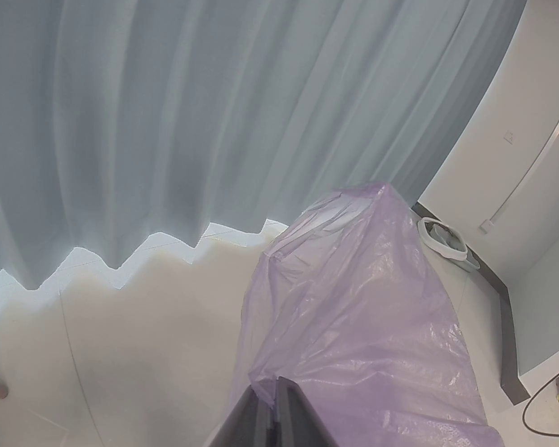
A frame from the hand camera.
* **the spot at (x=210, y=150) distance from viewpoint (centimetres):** 48.3
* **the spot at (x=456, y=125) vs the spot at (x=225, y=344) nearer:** spot at (x=225, y=344)
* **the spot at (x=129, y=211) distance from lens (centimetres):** 45.2
